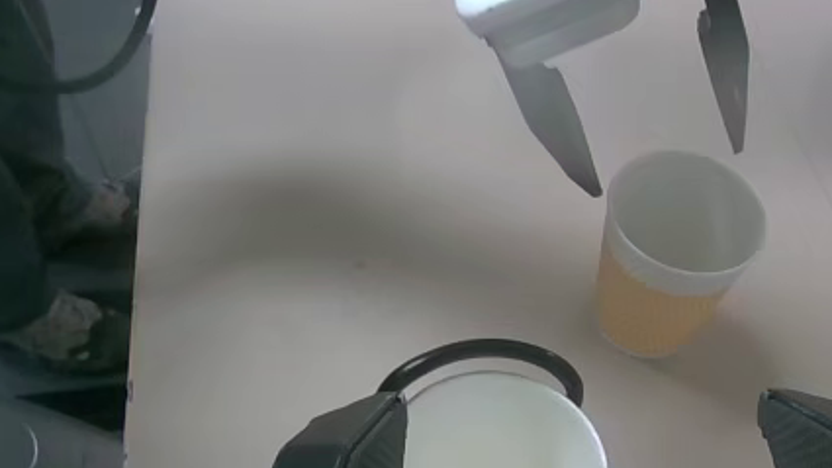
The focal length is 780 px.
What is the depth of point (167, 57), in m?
0.483
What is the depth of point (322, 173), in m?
0.441
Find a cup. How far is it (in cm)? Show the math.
Pixel: (684, 226)
Edge pixels: (669, 352), (693, 156)
Apparent size = sqrt((693 - 669)**2 + (352 - 156)**2) = 197 px
Physical size ~ 9.5 cm
Distance from the camera = focal length * physical size / apparent size = 780 * 9.5 / 197 = 37.6 cm
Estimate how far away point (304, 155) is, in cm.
44.7
